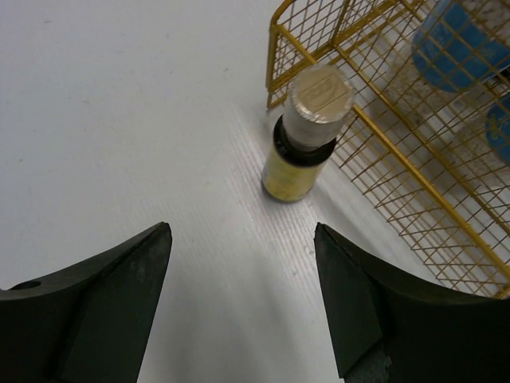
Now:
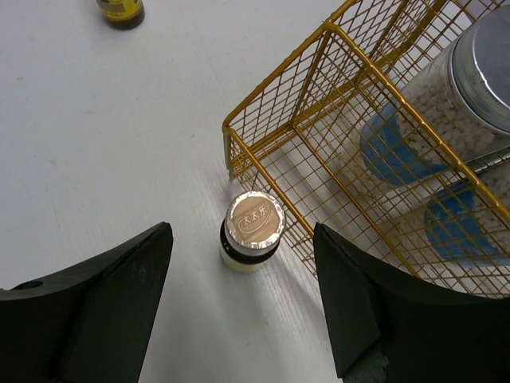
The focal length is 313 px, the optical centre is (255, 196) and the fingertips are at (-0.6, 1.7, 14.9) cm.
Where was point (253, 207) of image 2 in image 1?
[320, 80]
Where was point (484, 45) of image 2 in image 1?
out of view
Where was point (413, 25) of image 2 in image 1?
out of view
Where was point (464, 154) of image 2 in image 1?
out of view
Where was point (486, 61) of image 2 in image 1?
out of view
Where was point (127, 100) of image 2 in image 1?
[157, 36]
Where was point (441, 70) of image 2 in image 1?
out of view
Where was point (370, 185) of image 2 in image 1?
[415, 102]
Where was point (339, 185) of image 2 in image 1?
[386, 104]
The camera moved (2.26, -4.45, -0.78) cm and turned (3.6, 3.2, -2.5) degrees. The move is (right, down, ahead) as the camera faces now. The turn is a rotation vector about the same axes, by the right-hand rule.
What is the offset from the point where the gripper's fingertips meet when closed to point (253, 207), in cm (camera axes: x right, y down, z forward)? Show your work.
In image 1: (320, 80)
Lens distortion: small
Without the rotation = (320, 80) rotated by (-3.6, -3.2, 2.5) degrees = (305, 105)
Shift in y = 105 - 207 = -102 px
Pixels from centre = 105 - 196 = -91 px
Depth = (focal length × move down - pixels from centre × move ahead) / shift = (313 × (-4.45) - (-91) × (-0.78)) / (-102) = (-1392.85 - 70.98) / (-102) = -1463.83 / (-102) = 14.4 cm
Right of the camera = (x - centre x) × depth / focal length = (253 - 255) × 14.4 / 313 = -0.1 cm
Down from the camera = (y - centre y) × depth / focal length = (207 - 196) × 14.4 / 313 = 0.5 cm
Offset = (right, down, depth) - fingertips = (-0.1, 0.5, 14.4) - (-0.6, 1.7, 14.9) = (0.5, -1.2, -0.5) cm
Between the fingers? maybe
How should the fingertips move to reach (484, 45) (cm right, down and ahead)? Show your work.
In image 1: out of view, so can't triangulate
Depth by eye ≈ 13.2 cm
Right of the camera = (x - centre x) × depth / focal length = (484 - 255) × 13.2 / 313 = 9.7 cm
Down from the camera = (y - centre y) × depth / focal length = (45 - 196) × 13.2 / 313 = -6.4 cm
Offset = (right, down, depth) - fingertips = (9.7, -6.4, 13.2) - (-0.6, 1.7, 14.9) = (10.3, -8.1, -1.7) cm
Between the fingers? no
